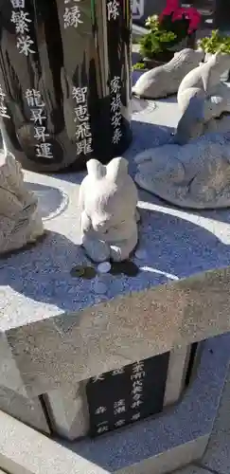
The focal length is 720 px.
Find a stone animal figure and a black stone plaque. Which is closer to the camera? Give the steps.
Stone animal figure: pixel (108, 210), depth ≈ 111.0 cm
Black stone plaque: pixel (127, 394), depth ≈ 140.4 cm
Compare the depths: 111.0 < 140.4
Answer: stone animal figure
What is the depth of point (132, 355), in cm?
118.9
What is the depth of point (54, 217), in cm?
124.3
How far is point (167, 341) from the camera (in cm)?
119.9
